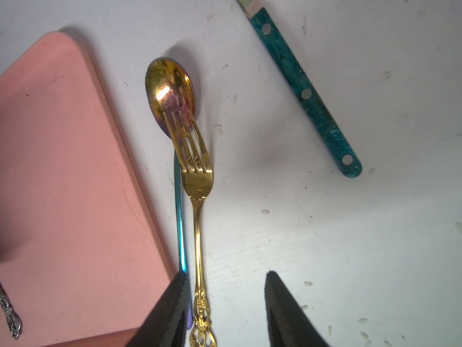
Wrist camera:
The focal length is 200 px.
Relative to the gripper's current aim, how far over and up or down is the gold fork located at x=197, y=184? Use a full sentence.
Relative to where the gripper currently aims, the gold fork located at x=197, y=184 lies 24 mm to the left and 8 mm up.

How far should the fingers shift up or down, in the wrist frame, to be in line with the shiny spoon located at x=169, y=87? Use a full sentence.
In the gripper's frame, the shiny spoon located at x=169, y=87's up/down displacement from the approach line is 75 mm up.

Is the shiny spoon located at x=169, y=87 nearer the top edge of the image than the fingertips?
Yes.

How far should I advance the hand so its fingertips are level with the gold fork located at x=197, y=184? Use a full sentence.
Along where the gripper points, the separation between its tips and the gold fork located at x=197, y=184 is 73 mm.

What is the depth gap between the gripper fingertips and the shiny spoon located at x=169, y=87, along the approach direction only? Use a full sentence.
For the fingertips to be even with the shiny spoon located at x=169, y=87, the arm must advance 84 mm.

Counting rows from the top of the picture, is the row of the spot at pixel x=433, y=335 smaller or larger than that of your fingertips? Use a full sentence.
The row number is larger for the spot at pixel x=433, y=335.

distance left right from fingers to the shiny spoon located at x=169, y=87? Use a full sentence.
The arm's lateral step to align the jaws with the shiny spoon located at x=169, y=87 is 41 mm to the left.

